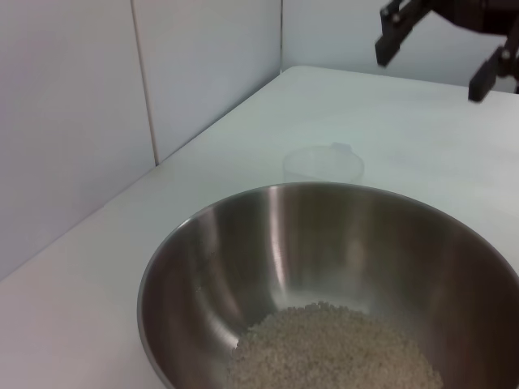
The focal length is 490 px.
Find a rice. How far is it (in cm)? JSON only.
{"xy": [321, 344], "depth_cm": 35.6}
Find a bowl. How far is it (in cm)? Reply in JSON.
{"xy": [268, 250], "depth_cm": 38.3}
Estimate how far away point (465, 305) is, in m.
0.319
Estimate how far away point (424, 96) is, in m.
0.736
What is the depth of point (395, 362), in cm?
33.9
